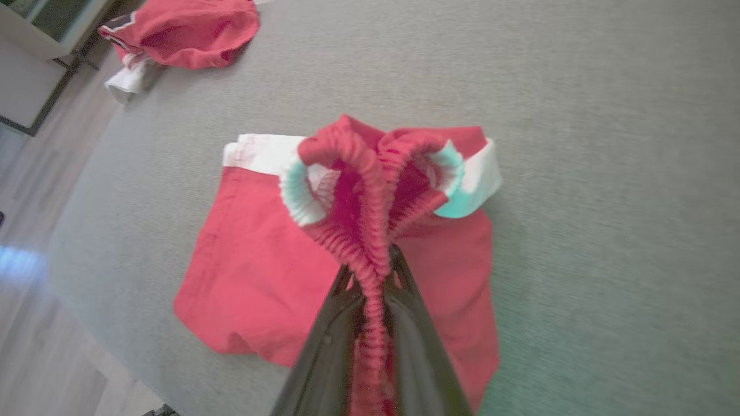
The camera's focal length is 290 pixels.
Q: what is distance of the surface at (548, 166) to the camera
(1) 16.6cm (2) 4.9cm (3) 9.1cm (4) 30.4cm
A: 1
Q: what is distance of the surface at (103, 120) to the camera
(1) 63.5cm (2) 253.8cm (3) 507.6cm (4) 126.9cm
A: 4
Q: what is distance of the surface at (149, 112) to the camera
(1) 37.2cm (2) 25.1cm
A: 1
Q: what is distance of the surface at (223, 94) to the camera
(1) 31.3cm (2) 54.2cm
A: 1
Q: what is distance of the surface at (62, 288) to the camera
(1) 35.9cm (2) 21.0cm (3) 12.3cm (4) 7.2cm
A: 1
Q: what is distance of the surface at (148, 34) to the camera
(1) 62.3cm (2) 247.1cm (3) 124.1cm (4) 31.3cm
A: 4
